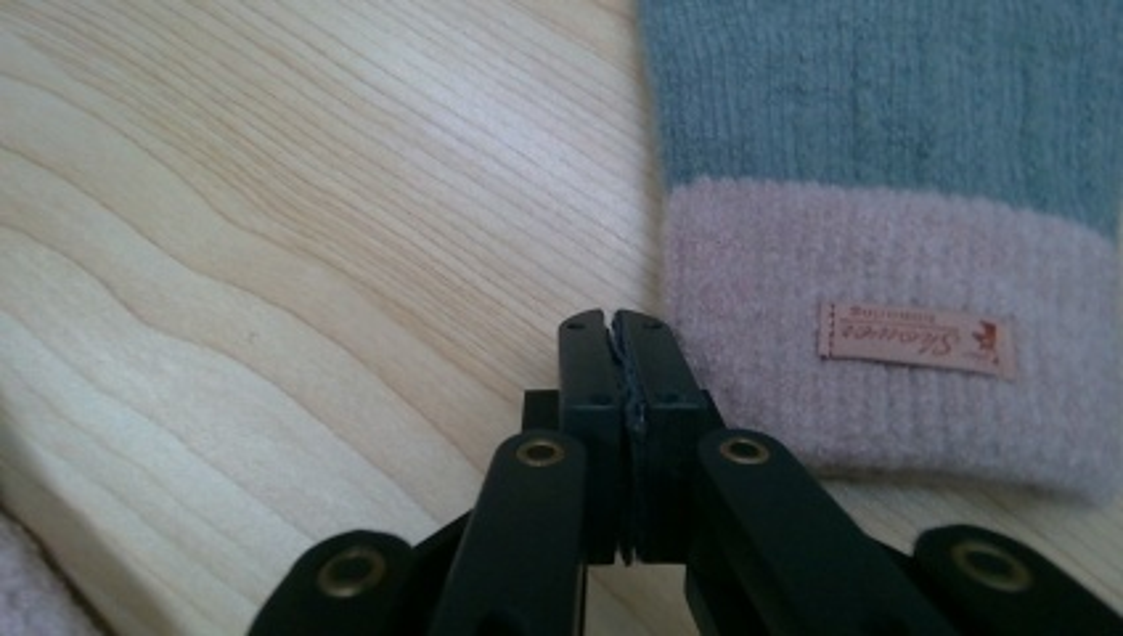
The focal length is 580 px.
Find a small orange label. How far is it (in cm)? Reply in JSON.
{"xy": [915, 337], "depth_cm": 11.0}
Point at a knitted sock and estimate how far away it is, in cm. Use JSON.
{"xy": [891, 131], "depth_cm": 12.3}
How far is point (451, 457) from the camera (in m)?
0.113
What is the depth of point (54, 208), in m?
0.127
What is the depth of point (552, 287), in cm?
12.0
